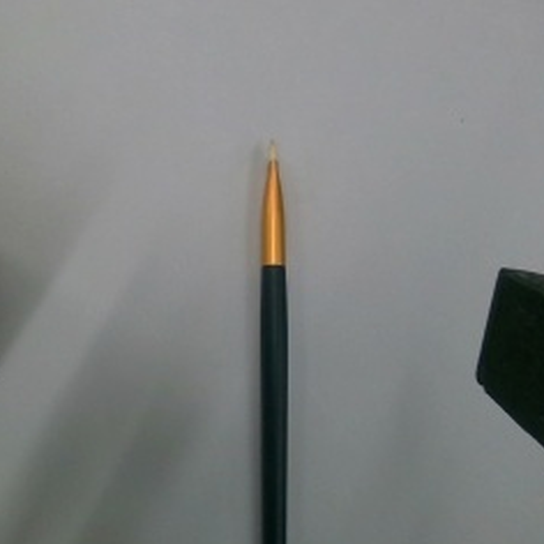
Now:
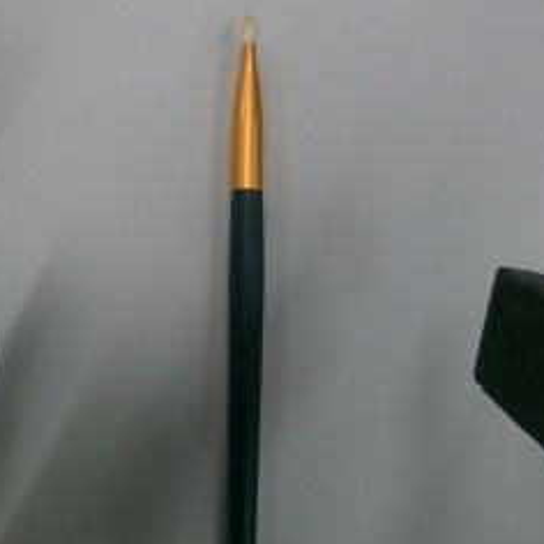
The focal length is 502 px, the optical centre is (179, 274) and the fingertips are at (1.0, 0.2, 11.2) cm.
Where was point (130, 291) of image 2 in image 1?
[178, 341]
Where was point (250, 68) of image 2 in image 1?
[274, 177]
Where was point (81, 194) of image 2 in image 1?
[145, 268]
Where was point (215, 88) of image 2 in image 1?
[248, 192]
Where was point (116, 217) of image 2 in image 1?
[170, 286]
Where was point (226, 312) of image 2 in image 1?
[258, 358]
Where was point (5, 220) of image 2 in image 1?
[88, 286]
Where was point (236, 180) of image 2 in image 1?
[264, 259]
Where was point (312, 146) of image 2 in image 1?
[323, 234]
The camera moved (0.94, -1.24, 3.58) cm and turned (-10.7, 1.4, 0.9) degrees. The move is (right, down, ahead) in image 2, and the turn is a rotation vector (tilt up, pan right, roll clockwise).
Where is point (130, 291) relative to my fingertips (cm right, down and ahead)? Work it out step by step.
Match in image 1: (178, 341)
Lens distortion: small
Without the rotation = (178, 341) rotated by (10.7, -1.4, -0.9) degrees = (166, 247)
Parallax in y = 247 - 291 = -44 px
Pixels from centre = 247 - 274 = -27 px
Depth = (focal length * move down - pixels from centre * move ahead) / parallax = (502 * (-1.24) - (-27) * 3.58) / (-44) = (-622.48 - (-96.66)) / (-44) = -525.82 / (-44) = 12.0 cm
Right of the camera = (x - centre x) * depth / focal length = (130 - 179) * 12.0 / 502 = -1.2 cm
Down from the camera = (y - centre y) * depth / focal length = (291 - 274) * 12.0 / 502 = 0.4 cm
Offset = (right, down, depth) - fingertips = (-1.2, 0.4, 12.0) - (1.0, 0.2, 11.2) = (-2.2, 0.2, 0.8) cm
Between the fingers? maybe
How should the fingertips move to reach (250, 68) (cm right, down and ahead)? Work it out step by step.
Match in image 1: (274, 177)
Lens distortion: small
Without the rotation = (274, 177) rotated by (10.7, -1.4, -0.9) degrees = (264, 74)
Parallax in x = 264 - 250 = 14 px
Pixels from centre = 264 - 179 = 85 px
Depth = (focal length * move right - pixels from centre * move ahead) / parallax = (502 * 0.94 - 85 * 3.58) / 14 = (471.88 - 304.3) / 14 = 167.58 / 14 = 12.0 cm
Right of the camera = (x - centre x) * depth / focal length = (250 - 179) * 12.0 / 502 = 1.7 cm
Down from the camera = (y - centre y) * depth / focal length = (68 - 274) * 12.0 / 502 = -4.9 cm
Offset = (right, down, depth) - fingertips = (1.7, -4.9, 12.0) - (1.0, 0.2, 11.2) = (0.7, -5.1, 0.8) cm
Between the fingers? no
